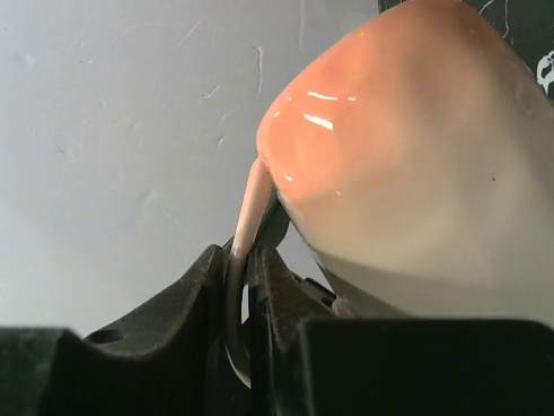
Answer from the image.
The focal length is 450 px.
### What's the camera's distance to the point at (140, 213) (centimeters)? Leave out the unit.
56.3

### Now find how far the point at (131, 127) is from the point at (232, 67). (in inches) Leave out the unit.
5.7

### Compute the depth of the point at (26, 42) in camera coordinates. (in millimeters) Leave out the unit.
492

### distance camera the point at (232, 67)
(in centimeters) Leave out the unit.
54.3

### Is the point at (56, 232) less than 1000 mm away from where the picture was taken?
Yes.

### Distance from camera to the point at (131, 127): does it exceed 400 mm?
Yes.

